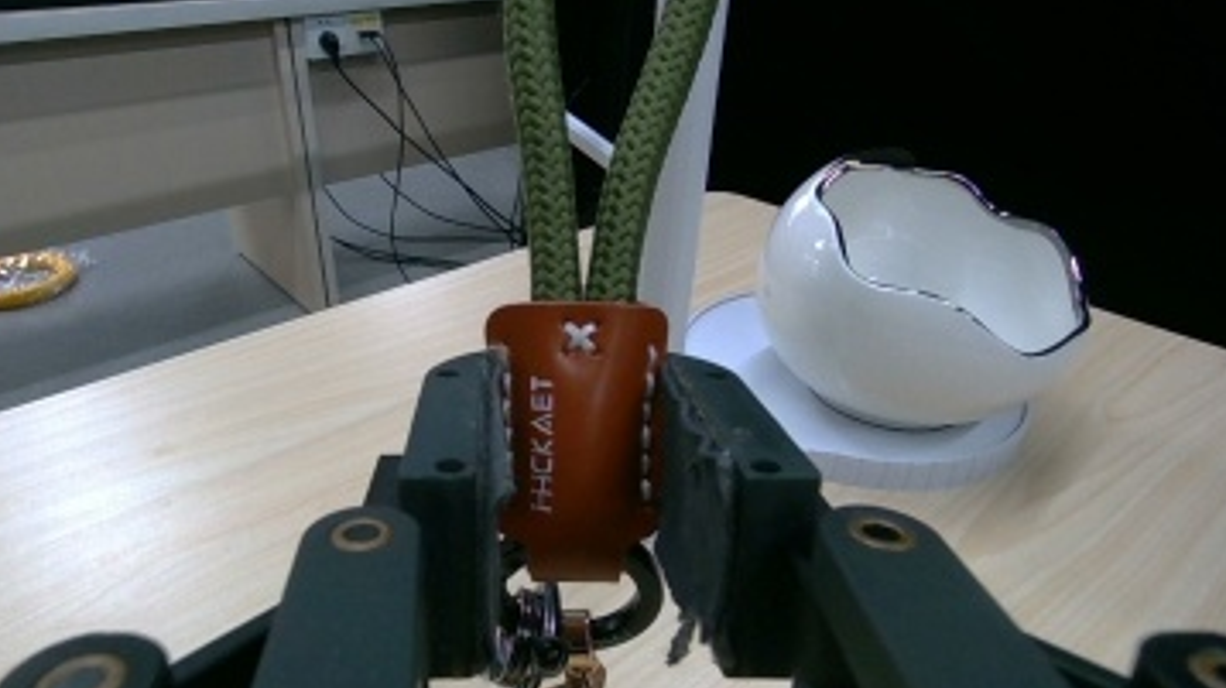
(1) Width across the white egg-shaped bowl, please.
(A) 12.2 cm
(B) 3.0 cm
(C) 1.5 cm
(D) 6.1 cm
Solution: (A) 12.2 cm
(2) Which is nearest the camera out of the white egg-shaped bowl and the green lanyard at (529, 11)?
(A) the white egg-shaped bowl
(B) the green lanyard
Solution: (B) the green lanyard
